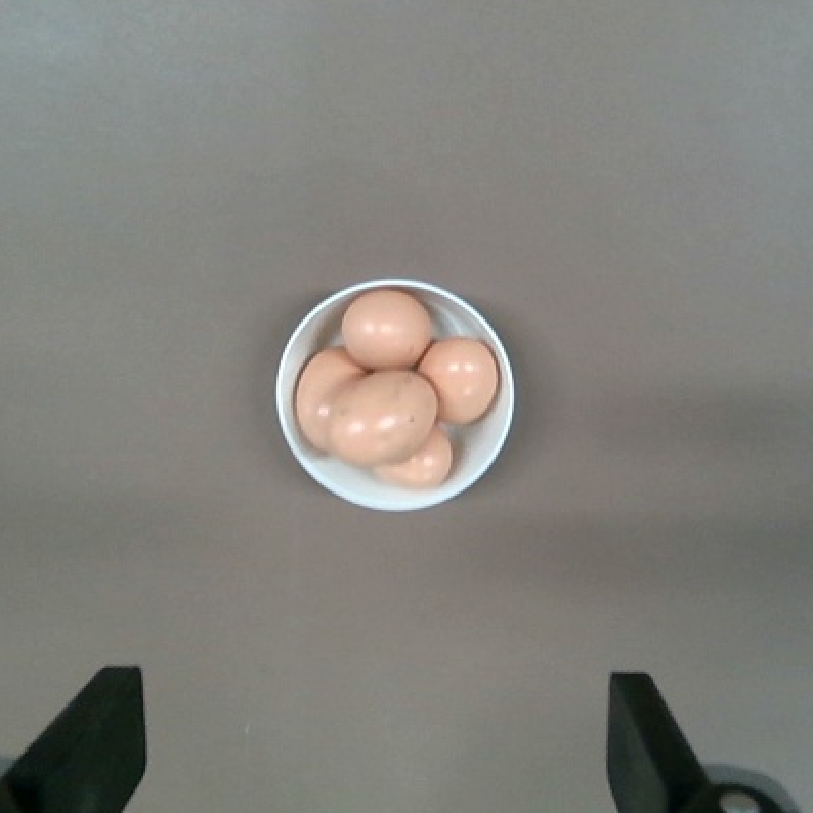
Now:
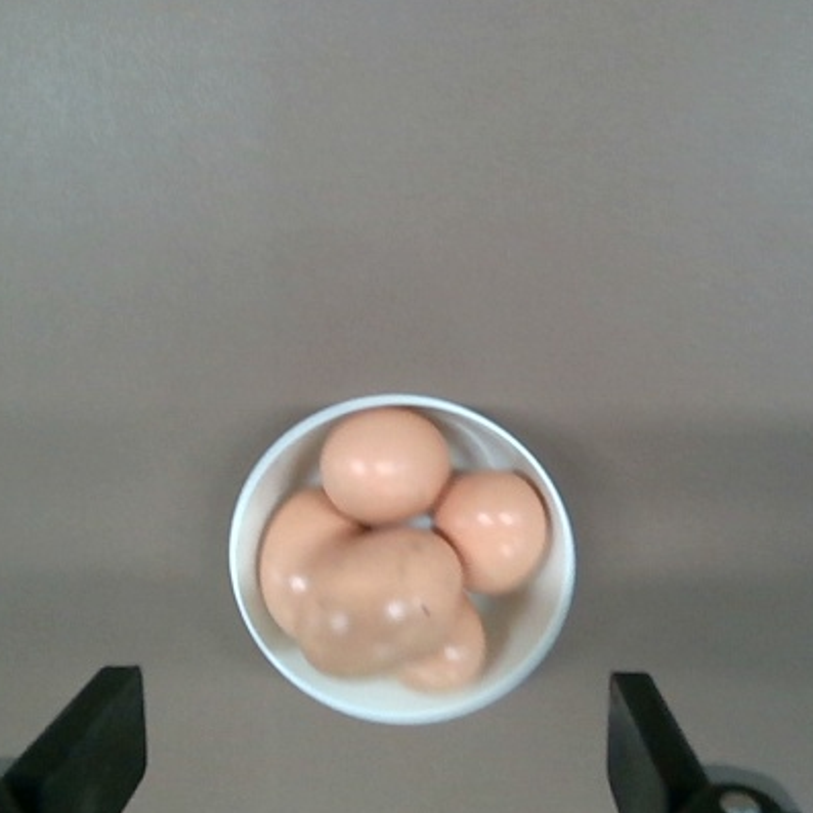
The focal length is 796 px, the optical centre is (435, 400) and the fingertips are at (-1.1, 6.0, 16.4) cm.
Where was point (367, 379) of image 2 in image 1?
[376, 272]
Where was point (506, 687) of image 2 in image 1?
[462, 487]
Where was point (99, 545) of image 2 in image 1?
[176, 386]
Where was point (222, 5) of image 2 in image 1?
out of view
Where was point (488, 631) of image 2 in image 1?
[454, 450]
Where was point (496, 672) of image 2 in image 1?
[457, 478]
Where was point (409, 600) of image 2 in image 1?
[401, 415]
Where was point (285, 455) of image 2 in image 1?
[316, 321]
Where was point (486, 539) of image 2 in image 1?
[455, 382]
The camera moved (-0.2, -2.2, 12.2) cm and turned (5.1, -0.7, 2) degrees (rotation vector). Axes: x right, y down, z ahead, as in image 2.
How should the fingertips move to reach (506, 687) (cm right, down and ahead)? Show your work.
Match in image 1: (462, 487)
Lens distortion: small
Corrected for the turn = (462, 487) rotated by (-5.1, 0.7, -2) degrees = (476, 558)
Parallax in y = 558 - 687 = -129 px
Pixels from centre = 558 - 400 = 158 px
Depth = (focal length · move down - pixels from centre · move ahead) / parallax = (796 · (-2.2) - 158 · 12.2) / (-129) = (-1751.2 - 1927.6) / (-129) = -3678.8 / (-129) = 28.5 cm
Right of the camera = (x - centre x) · depth / focal length = (506 - 435) · 28.5 / 796 = 2.5 cm
Down from the camera = (y - centre y) · depth / focal length = (687 - 400) · 28.5 / 796 = 10.3 cm
Offset = (right, down, depth) - fingertips = (2.5, 10.3, 28.5) - (-1.1, 6.0, 16.4) = (3.6, 4.3, 12.1) cm
Is that point where the fingertips would close? no
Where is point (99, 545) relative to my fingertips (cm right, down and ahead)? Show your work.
Match in image 1: (176, 386)
Lens distortion: small
Corrected for the turn = (176, 386) rotated by (-5.1, 0.7, -2) degrees = (187, 466)
Parallax in x = 187 - 99 = 88 px
Pixels from centre = 187 - 435 = -248 px
Depth = (focal length · move right - pixels from centre · move ahead) / parallax = (796 · (-0.2) - (-248) · 12.2) / 88 = (-159.2 - (-3025.6)) / 88 = 2866.4 / 88 = 32.6 cm
Right of the camera ≈ -13.9 cm
Down from the camera ≈ 6.0 cm
Offset = (right, down, depth) - fingertips = (-13.9, 6.0, 32.6) - (-1.1, 6.0, 16.4) = (-12.8, 0.0, 16.2) cm
Is that point where the fingertips would close? no
